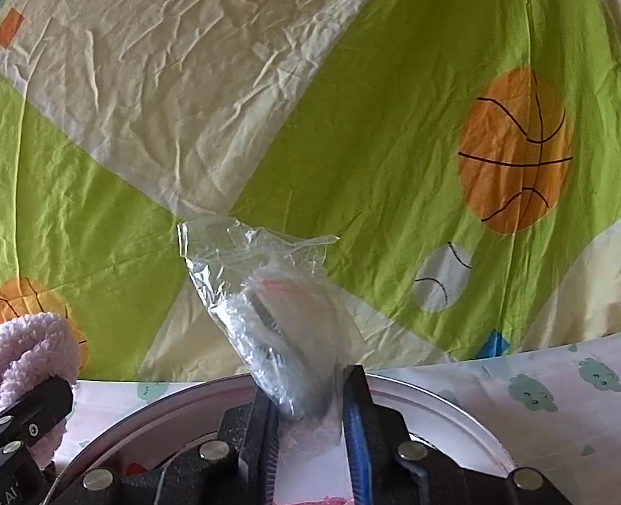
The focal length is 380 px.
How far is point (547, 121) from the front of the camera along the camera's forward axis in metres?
0.312

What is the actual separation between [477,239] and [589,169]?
15.6cm

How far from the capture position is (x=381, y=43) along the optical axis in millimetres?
296

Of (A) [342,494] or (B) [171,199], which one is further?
(B) [171,199]

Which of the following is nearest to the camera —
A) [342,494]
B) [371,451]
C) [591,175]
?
[371,451]

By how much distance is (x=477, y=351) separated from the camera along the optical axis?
385 mm

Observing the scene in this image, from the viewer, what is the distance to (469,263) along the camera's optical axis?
1.163 feet

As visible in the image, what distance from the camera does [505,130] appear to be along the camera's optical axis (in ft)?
1.043

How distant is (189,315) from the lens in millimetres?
375

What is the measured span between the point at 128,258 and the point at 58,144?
13.4 cm

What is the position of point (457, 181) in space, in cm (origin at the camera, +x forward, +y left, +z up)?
(33.8, -13.8, 6.8)

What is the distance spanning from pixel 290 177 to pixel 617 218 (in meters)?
0.347

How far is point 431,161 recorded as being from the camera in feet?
1.108

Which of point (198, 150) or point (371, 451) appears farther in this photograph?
point (198, 150)

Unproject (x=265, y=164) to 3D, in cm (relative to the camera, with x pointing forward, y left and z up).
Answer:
(32.0, 3.8, 7.6)

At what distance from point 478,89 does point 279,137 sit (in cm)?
19.3

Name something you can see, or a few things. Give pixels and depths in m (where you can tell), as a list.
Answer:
- basin (461, 426): 0.211 m
- clear plastic bag (274, 323)

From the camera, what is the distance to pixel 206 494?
0.207ft
